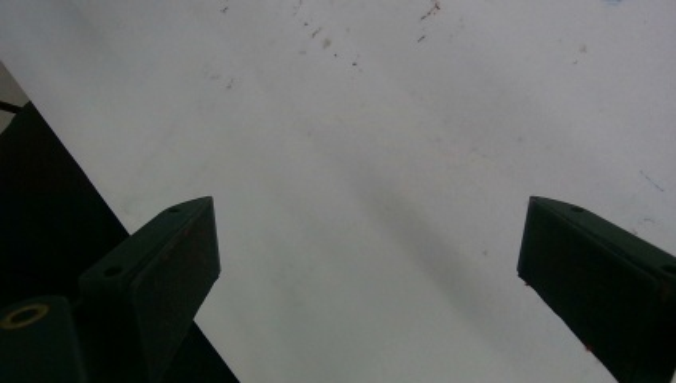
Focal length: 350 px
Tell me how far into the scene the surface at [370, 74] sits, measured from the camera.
20.8 centimeters
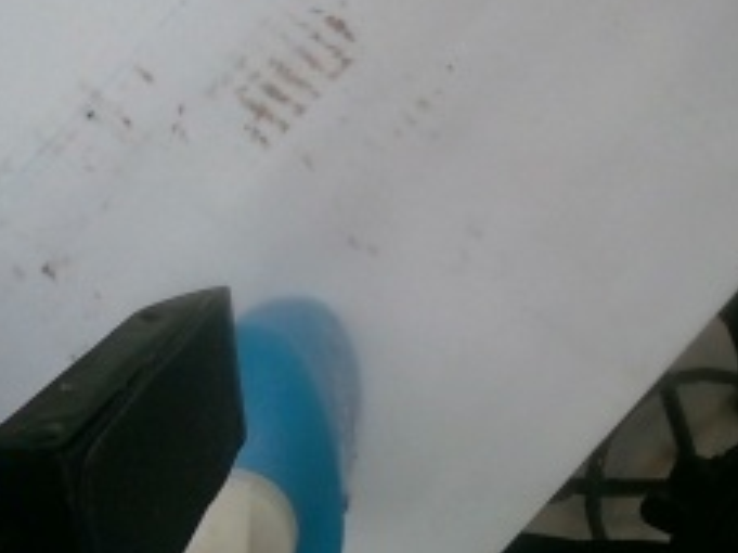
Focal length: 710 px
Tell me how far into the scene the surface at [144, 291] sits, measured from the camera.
35.4 centimeters
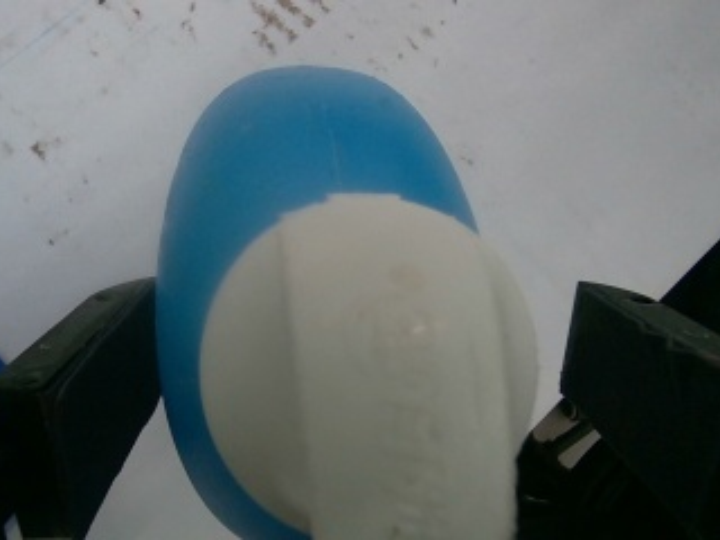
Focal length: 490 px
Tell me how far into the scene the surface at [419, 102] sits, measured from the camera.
24.8 centimeters
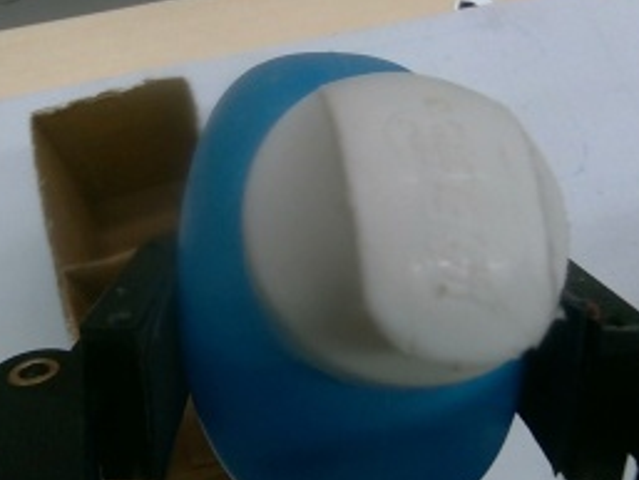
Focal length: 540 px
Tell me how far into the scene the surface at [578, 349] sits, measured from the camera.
7.8 centimeters
